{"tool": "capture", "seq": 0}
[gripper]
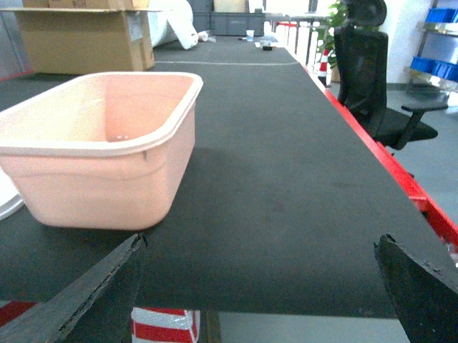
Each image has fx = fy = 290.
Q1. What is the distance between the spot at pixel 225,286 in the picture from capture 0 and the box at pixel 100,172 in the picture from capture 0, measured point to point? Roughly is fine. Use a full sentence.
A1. Measured point to point, the spot at pixel 225,286 in the picture from capture 0 and the box at pixel 100,172 in the picture from capture 0 are 0.19 m apart.

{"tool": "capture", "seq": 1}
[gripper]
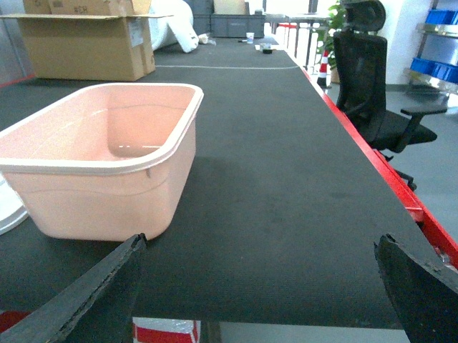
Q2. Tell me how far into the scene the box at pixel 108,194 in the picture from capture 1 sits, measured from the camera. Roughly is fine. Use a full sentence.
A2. The box at pixel 108,194 in the picture from capture 1 has a depth from the camera of 0.33 m.

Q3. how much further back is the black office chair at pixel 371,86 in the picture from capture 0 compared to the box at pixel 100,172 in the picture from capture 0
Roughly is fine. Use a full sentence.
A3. Along the optical axis, the black office chair at pixel 371,86 in the picture from capture 0 is offset behind the box at pixel 100,172 in the picture from capture 0 by 1.21 m.

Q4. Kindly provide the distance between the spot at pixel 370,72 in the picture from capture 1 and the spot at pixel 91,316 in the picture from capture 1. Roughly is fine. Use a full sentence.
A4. The straight-line distance between the spot at pixel 370,72 in the picture from capture 1 and the spot at pixel 91,316 in the picture from capture 1 is 1.71 m.

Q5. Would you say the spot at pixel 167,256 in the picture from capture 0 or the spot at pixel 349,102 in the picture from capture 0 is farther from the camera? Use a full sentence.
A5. For the spot at pixel 167,256 in the picture from capture 0 versus the spot at pixel 349,102 in the picture from capture 0, the deeper object is the spot at pixel 349,102 in the picture from capture 0.

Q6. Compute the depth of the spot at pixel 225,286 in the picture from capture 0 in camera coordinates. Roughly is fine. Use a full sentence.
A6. From the lens, the spot at pixel 225,286 in the picture from capture 0 is about 0.34 m away.

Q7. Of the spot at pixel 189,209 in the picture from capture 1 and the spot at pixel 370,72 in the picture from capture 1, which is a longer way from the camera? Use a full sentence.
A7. Between the spot at pixel 370,72 in the picture from capture 1 and the spot at pixel 189,209 in the picture from capture 1, the one that lies farther from the camera is the spot at pixel 370,72 in the picture from capture 1.

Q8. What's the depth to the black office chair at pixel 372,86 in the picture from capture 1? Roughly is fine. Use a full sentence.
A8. The depth of the black office chair at pixel 372,86 in the picture from capture 1 is 1.51 m.

